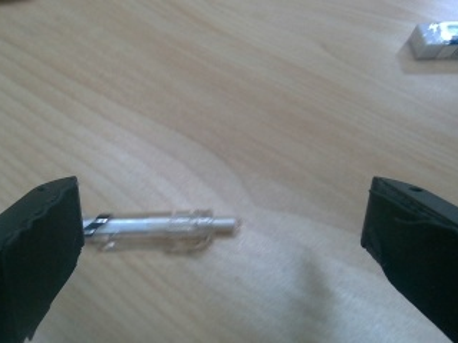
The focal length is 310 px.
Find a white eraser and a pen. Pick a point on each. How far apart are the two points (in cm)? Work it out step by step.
White eraser: pixel (444, 39), depth ≈ 16.4 cm
Pen: pixel (181, 232), depth ≈ 12.9 cm
Gap in the image plane ≈ 16.8 cm
Depth gap = 16.4 - 12.9 = 3.5 cm
Distance = √(gap in the image plane² + depth gap²) = √(16.8² + 3.5²) = 17.2 cm
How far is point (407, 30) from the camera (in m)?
0.18
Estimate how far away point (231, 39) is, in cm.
19.2
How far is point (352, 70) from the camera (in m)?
0.17
